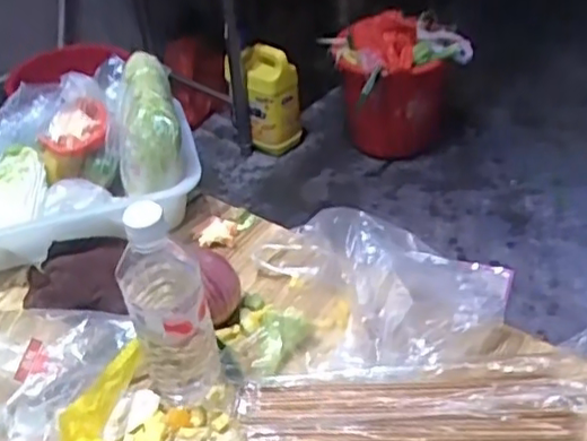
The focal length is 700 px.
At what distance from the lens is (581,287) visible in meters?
1.55

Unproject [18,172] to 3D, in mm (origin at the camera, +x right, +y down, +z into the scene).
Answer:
(-312, -54, 792)

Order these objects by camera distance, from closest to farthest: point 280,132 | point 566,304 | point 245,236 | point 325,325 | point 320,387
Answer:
point 320,387, point 325,325, point 245,236, point 566,304, point 280,132

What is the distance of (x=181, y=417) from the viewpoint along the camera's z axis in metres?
0.64

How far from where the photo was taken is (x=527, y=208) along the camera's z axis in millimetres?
1726

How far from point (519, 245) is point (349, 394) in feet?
3.62

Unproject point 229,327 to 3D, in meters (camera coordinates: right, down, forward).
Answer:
(-0.063, 0.105, 0.689)

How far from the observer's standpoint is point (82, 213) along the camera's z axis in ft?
2.45

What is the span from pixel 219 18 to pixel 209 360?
3.742 feet

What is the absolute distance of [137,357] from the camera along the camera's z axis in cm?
64.1

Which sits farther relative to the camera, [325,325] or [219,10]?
[219,10]

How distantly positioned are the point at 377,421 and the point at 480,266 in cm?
95.2

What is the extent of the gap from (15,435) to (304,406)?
25.6 cm

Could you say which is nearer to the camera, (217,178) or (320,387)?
(320,387)

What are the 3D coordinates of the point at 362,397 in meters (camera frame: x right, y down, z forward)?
(0.062, 0.158, 0.628)

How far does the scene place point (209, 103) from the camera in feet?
5.80

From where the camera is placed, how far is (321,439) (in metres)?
0.60

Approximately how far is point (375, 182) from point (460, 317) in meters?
1.07

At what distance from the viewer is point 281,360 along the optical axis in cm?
65.1

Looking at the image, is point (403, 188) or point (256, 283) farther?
point (403, 188)

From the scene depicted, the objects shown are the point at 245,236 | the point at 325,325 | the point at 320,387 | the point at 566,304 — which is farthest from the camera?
the point at 566,304

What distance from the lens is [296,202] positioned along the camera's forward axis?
1683 millimetres

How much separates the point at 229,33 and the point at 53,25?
0.54 metres
